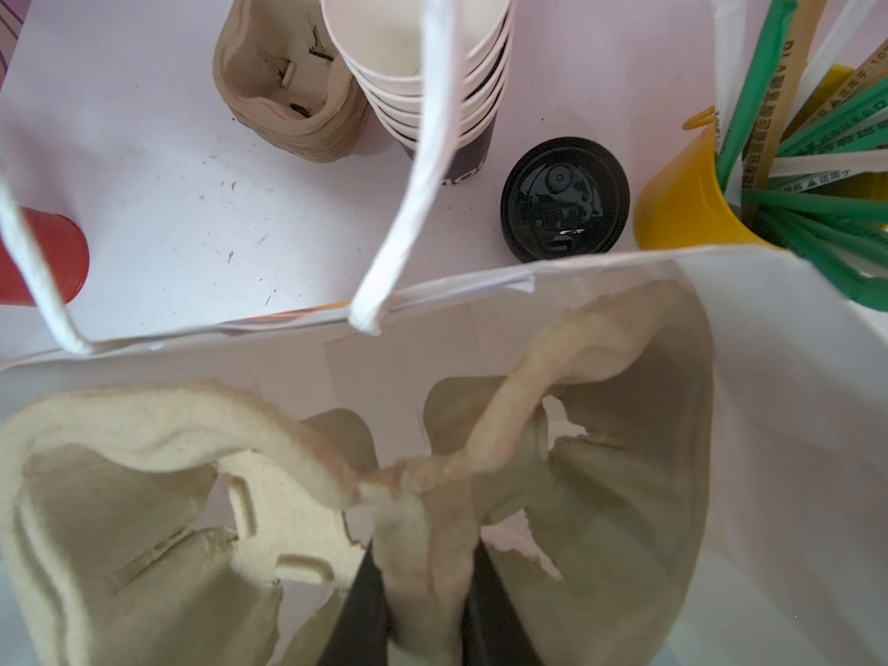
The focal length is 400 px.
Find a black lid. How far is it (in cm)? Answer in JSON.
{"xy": [566, 196], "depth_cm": 31.5}
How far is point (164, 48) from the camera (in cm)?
40.7
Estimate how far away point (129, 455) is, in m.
0.089
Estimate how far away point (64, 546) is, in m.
0.102
